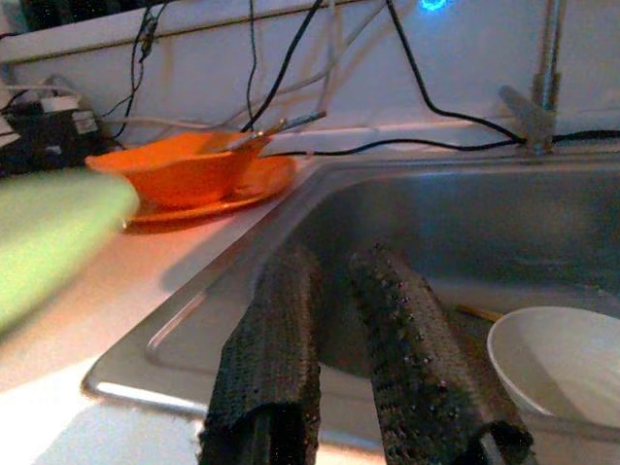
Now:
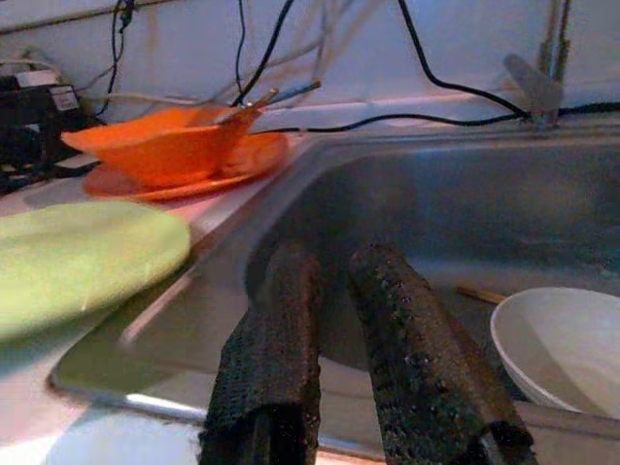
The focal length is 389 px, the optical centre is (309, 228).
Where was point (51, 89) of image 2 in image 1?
[72, 114]
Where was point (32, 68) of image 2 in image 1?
[56, 94]
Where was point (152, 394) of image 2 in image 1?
[176, 395]
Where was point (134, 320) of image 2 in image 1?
[158, 331]
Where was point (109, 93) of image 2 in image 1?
[126, 117]
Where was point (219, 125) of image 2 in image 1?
[231, 151]
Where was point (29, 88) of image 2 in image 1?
[53, 112]
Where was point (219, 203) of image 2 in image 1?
[231, 224]
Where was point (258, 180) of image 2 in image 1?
[268, 202]
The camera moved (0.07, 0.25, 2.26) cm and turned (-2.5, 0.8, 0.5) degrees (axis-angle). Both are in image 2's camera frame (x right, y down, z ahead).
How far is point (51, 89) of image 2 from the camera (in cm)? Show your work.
Match in image 1: (72, 114)
Lens distortion: small
With the camera's turn undone = (72, 114) rotated by (2.5, -0.8, -0.5) degrees = (60, 96)
Disparity in x = 60 − 51 = 9 px, too small to triangulate
Depth by eye ≈ 59.6 cm
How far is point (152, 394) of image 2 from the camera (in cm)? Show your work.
Match in image 1: (176, 395)
Lens distortion: small
With the camera's turn undone = (176, 395) rotated by (2.5, -0.8, -0.5) degrees = (174, 377)
Disparity in x = 174 − 152 = 22 px
Pixels from centre = 174 − 309 = -135 px
Depth = (focal length × move right − pixels from centre × move ahead) / disparity = (389 × 0.07 − (-135) × 2.26) / 22 = (27.23 − (-305.1)) / 22 = 332.33 / 22 = 15.1 cm
